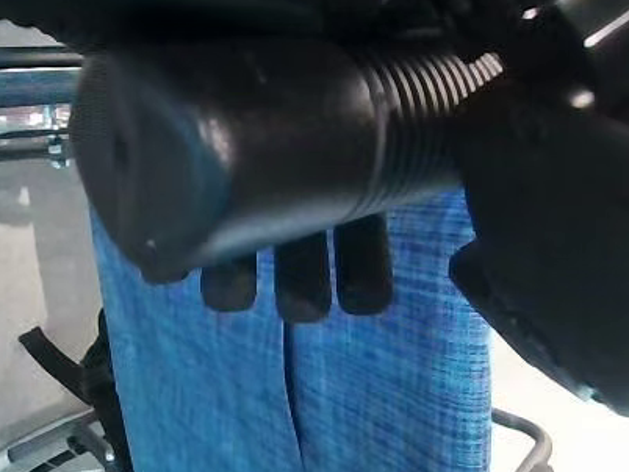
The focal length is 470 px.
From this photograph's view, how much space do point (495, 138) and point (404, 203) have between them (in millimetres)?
20

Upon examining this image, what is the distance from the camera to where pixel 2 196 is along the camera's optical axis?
0.703 metres

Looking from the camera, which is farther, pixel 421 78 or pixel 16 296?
pixel 16 296

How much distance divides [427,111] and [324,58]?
18 mm

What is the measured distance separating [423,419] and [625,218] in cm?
16.5

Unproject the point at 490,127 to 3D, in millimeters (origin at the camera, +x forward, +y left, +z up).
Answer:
(68, -24, 15)

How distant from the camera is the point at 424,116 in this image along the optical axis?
7.3 cm

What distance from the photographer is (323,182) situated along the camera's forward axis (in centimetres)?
6.5

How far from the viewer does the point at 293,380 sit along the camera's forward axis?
25.5 centimetres

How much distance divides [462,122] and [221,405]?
0.809 ft

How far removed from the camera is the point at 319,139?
0.063 metres

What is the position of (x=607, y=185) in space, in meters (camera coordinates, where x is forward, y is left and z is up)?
(0.058, -0.034, 0.006)

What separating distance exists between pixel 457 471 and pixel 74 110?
19.6 cm

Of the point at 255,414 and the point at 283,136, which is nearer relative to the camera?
the point at 283,136

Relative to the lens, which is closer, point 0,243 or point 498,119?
point 498,119

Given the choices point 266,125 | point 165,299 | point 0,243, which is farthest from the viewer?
point 0,243

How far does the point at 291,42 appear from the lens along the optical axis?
6.5cm

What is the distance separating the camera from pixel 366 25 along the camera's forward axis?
66 millimetres

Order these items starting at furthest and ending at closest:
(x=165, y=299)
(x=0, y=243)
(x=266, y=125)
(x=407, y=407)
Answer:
(x=0, y=243), (x=165, y=299), (x=407, y=407), (x=266, y=125)

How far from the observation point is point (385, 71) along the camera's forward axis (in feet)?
0.228

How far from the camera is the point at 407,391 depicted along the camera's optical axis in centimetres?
20.5

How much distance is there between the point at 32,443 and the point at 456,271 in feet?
2.914

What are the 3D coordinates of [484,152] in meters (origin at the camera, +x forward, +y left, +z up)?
(0.070, -0.024, 0.012)
